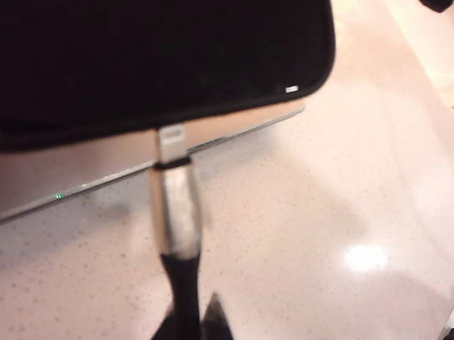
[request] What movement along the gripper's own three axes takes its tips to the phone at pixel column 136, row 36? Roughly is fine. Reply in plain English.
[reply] Move the gripper 1 centimeter to the left, 7 centimeters up and 0 centimeters forward.
